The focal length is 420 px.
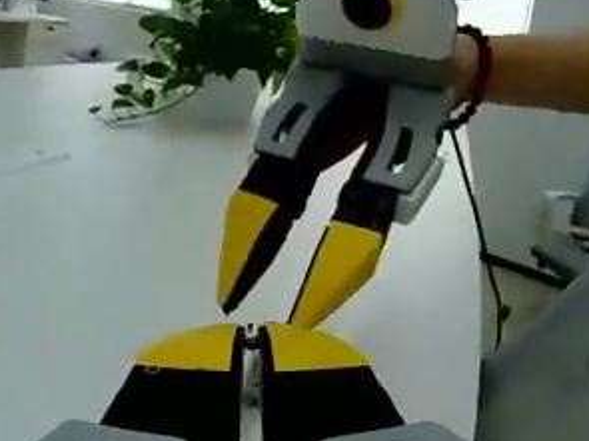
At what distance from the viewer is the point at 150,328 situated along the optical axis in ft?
1.02

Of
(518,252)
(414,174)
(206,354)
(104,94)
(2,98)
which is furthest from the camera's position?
(518,252)

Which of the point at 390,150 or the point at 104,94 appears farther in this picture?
the point at 104,94

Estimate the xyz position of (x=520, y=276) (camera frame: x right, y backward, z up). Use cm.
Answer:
(134.2, -226.0, -38.5)

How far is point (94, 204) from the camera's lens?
0.45m

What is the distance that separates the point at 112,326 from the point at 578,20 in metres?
2.47

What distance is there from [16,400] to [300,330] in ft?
0.71

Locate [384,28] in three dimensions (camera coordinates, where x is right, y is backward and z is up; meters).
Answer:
(0.041, -0.168, 0.081)

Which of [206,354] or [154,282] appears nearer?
[206,354]

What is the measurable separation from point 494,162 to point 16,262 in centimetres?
236.0

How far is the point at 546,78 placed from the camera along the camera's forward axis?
0.862 feet

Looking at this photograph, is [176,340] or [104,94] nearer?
[176,340]

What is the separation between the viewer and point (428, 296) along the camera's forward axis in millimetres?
452

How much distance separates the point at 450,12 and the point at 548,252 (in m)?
1.55

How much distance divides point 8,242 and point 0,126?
35.0 centimetres

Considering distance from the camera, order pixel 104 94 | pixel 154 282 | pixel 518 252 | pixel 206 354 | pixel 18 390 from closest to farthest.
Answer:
pixel 206 354
pixel 18 390
pixel 154 282
pixel 104 94
pixel 518 252

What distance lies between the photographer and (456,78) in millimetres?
216

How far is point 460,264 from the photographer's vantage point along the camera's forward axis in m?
0.54

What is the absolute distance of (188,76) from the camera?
764 mm

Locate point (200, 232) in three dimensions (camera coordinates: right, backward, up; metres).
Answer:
(-0.103, -0.463, -0.015)

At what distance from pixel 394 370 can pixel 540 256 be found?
137.9 centimetres

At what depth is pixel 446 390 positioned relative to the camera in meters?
0.32

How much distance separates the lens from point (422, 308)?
42.9 centimetres
